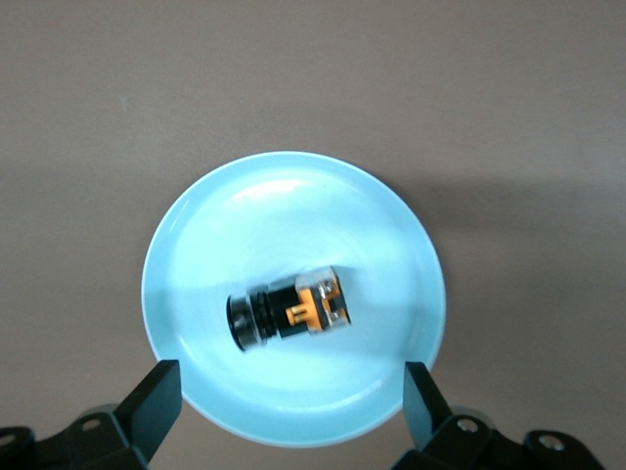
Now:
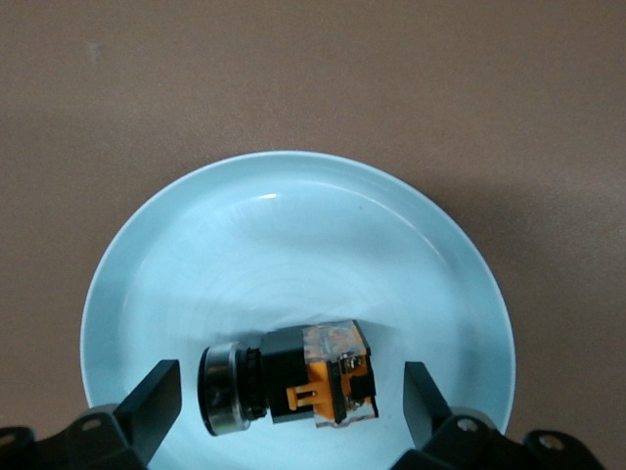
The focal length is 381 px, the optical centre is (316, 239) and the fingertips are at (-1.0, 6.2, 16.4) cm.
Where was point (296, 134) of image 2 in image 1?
[272, 140]
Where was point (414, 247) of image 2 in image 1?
[366, 209]
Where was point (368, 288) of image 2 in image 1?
[339, 243]
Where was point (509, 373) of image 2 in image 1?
[440, 288]
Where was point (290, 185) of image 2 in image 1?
[273, 177]
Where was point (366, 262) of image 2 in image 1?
[334, 224]
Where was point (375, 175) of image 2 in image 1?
[330, 162]
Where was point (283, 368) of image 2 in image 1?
[282, 298]
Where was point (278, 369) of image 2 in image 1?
[279, 299]
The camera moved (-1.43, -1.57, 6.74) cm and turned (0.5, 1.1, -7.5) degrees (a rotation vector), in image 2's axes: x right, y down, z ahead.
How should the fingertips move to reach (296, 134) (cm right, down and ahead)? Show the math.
Match in image 1: (272, 140)
Lens distortion: small
Without the rotation = (272, 140) rotated by (-0.5, -1.1, 7.5) degrees = (278, 138)
Shift in x = 278 − 296 = -18 px
Pixels from centre = 278 − 316 = -38 px
Depth = (focal length × move right − pixels from centre × move ahead) / shift = (381 × (-1.43) − (-38) × 6.74) / (-18) = (-544.83 − (-256.12)) / (-18) = -288.71 / (-18) = 16.0 cm
Right of the camera = (x − centre x) × depth / focal length = (296 − 316) × 16.0 / 381 = -0.8 cm
Down from the camera = (y − centre y) × depth / focal length = (134 − 239) × 16.0 / 381 = -4.4 cm
Offset = (right, down, depth) − fingertips = (-0.8, -4.4, 16.0) − (-1.0, 6.2, 16.4) = (0.2, -10.6, -0.4) cm
Is that point where the fingertips would close? no
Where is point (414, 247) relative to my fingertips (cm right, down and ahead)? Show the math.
Match in image 1: (366, 209)
Lens distortion: small
Without the rotation = (366, 209) rotated by (-0.5, -1.1, 7.5) degrees = (362, 219)
Shift in x = 362 − 414 = -52 px
Pixels from centre = 362 − 316 = 46 px
Depth = (focal length × move right − pixels from centre × move ahead) / shift = (381 × (-1.43) − 46 × 6.74) / (-52) = (-544.83 − 310.04) / (-52) = -854.87 / (-52) = 16.4 cm
Right of the camera = (x − centre x) × depth / focal length = (414 − 316) × 16.4 / 381 = 4.2 cm
Down from the camera = (y − centre y) × depth / focal length = (247 − 239) × 16.4 / 381 = 0.3 cm
Offset = (right, down, depth) − fingertips = (4.2, 0.3, 16.4) − (-1.0, 6.2, 16.4) = (5.2, -5.9, 0.0) cm
Is that point where the fingertips would close? no
